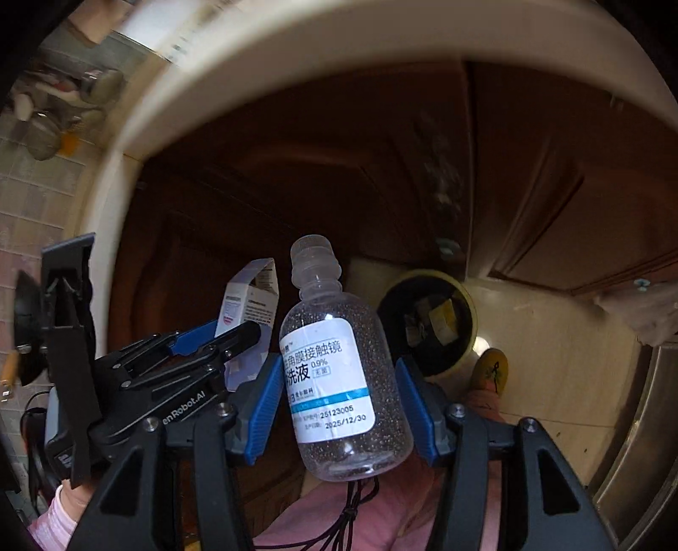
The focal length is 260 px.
The distance from the camera to pixel (x=435, y=137) comes out to 0.134 meters.
Relative to the camera, the yellow slipper at (x=492, y=369) sits at a depth of 0.556 meters.
Of the pale floor at (x=551, y=339) and pixel (x=427, y=163), the lower depth value goes to pixel (x=427, y=163).
Straight-line distance, the yellow slipper at (x=492, y=369) to pixel (x=541, y=301): 0.245 meters.
In camera coordinates, pixel (x=272, y=371) has a depth of 0.103 meters.
For pixel (x=388, y=388) versus the round bin at (x=425, y=274), closer to the camera is pixel (x=388, y=388).
